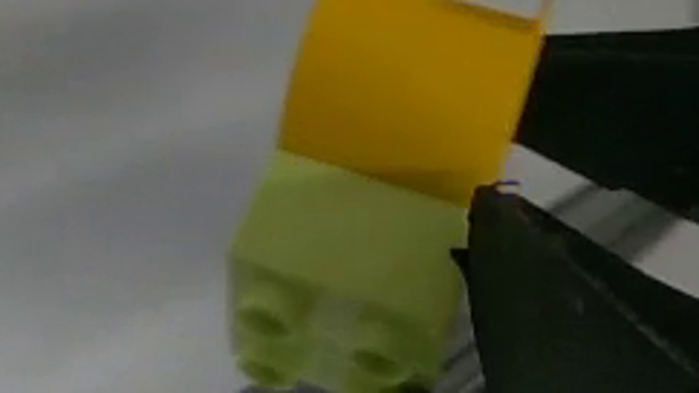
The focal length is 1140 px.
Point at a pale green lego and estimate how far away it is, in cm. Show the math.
Pixel: (342, 273)
Edges: (232, 254), (452, 328)
Apparent size = √((452 - 232)² + (328 - 254)²) = 232 px
Physical size ≈ 3.1 cm
Depth = focal length · physical size / apparent size = 1140 · 3.1 / 232 = 15.2 cm
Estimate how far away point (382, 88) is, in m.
0.159
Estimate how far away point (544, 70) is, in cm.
18.9
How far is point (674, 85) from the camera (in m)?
0.186
